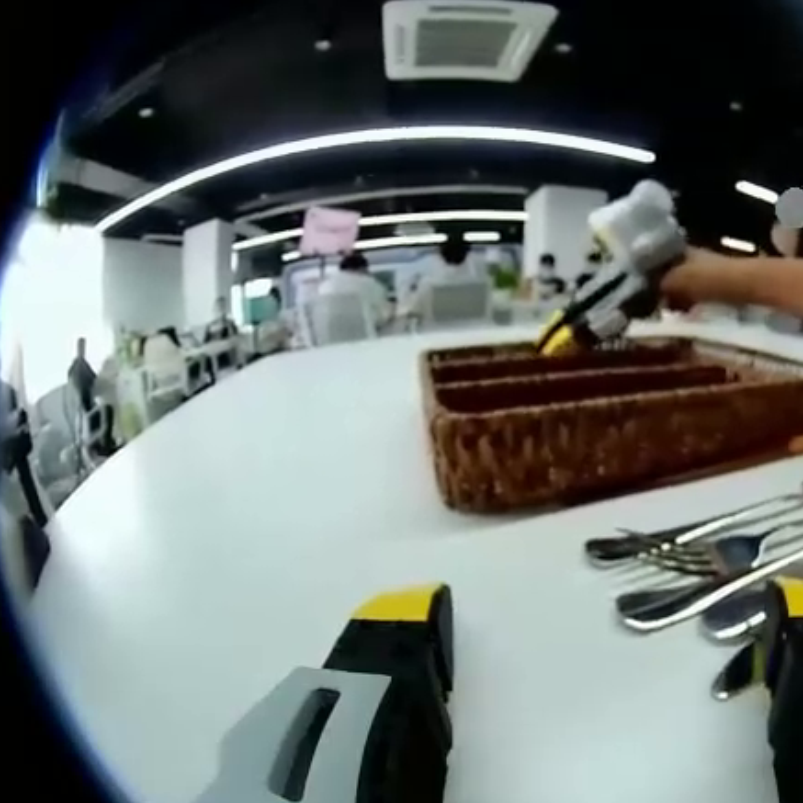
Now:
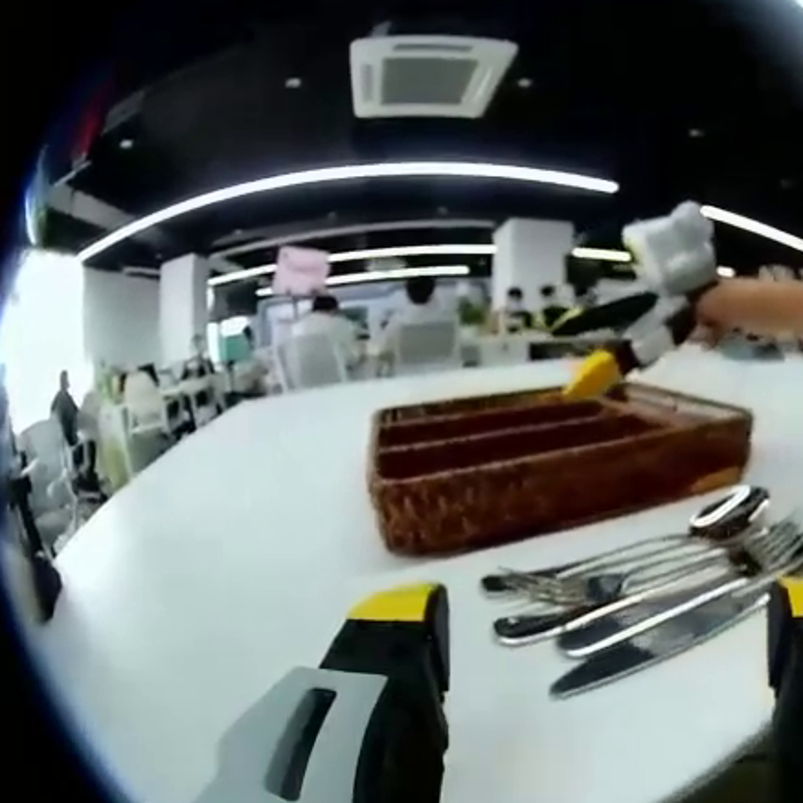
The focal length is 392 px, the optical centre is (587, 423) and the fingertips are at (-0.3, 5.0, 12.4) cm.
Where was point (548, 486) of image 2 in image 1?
[653, 431]
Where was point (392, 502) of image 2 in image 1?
[463, 444]
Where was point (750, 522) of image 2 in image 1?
out of view
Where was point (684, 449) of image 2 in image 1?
[781, 402]
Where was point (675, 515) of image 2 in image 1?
[783, 474]
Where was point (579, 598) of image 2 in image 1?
[715, 565]
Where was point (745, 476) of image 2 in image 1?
out of view
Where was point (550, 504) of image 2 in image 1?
[653, 454]
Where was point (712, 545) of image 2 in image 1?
out of view
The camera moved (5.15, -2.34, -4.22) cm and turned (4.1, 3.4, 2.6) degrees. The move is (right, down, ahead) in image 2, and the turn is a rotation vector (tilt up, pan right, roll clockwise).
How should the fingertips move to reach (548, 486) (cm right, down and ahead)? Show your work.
In image 1: (653, 431)
Lens distortion: small
Corrected for the turn = (653, 431) rotated by (-4.1, -3.4, -2.6) degrees = (630, 456)
Shift in x = 630 − 548 = 82 px
Pixels from centre = 630 − 587 = 43 px
Depth = (focal length × move right − pixels from centre × move ahead) ÷ shift = (392 × 5.15 − 43 × (-4.22)) ÷ 82 = (2018.8 − (-181.46)) ÷ 82 = 2200.26 ÷ 82 = 26.8 cm
Right of the camera = (x − centre x) × depth ÷ focal length = (548 − 587) × 26.8 ÷ 392 = -2.7 cm
Down from the camera = (y − centre y) × depth ÷ focal length = (486 − 423) × 26.8 ÷ 392 = 4.3 cm
Offset = (right, down, depth) − fingertips = (-2.7, 4.3, 26.8) − (-0.3, 5.0, 12.4) = (-2.4, -0.7, 14.4) cm
Between the fingers? no
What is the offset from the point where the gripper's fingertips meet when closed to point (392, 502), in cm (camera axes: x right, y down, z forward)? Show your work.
In image 1: (463, 444)
Lens distortion: too large to triangulate
Depth ≈ 21.3 cm
Right of the camera ≈ -11.8 cm
Down from the camera ≈ 4.8 cm
Offset = (right, down, depth) − fingertips = (-11.8, 4.8, 21.3) − (-0.3, 5.0, 12.4) = (-11.5, -0.2, 8.9) cm
Between the fingers? no
